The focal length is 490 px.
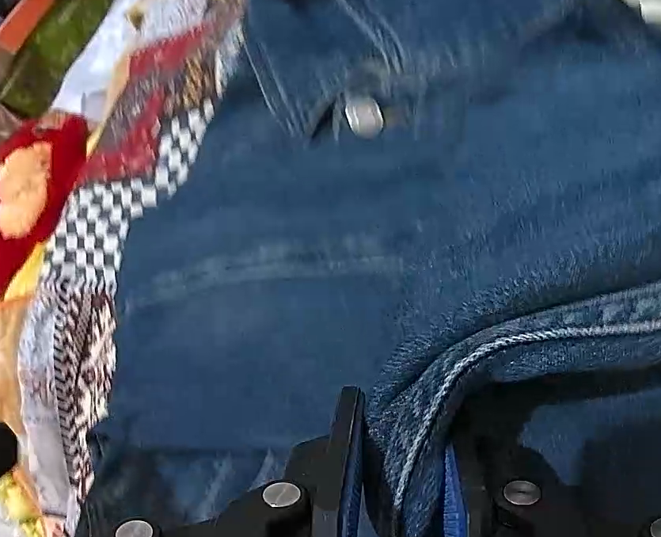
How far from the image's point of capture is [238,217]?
0.273 meters

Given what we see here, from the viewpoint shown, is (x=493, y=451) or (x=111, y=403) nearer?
(x=493, y=451)

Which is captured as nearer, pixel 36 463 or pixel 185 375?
pixel 185 375

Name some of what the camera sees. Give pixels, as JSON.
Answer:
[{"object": "jacket", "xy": [549, 214]}]

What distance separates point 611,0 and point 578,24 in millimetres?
21

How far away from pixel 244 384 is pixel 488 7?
0.214 m

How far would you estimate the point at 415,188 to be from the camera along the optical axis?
0.206 m

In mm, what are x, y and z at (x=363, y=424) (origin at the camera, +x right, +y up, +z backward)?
(7, -38, -114)

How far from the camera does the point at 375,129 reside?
227 mm

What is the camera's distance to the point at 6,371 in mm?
412

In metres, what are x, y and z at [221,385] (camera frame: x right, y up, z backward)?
(-0.056, -0.058, -0.237)

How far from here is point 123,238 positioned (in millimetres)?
434

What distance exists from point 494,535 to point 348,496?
0.092 ft

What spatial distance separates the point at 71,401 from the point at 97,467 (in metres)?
0.161

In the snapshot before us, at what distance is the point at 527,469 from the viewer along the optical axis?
8.4 cm

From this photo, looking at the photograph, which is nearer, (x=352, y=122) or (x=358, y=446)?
(x=358, y=446)

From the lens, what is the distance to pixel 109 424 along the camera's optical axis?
31.6 cm

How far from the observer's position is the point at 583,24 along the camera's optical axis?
17.3 centimetres
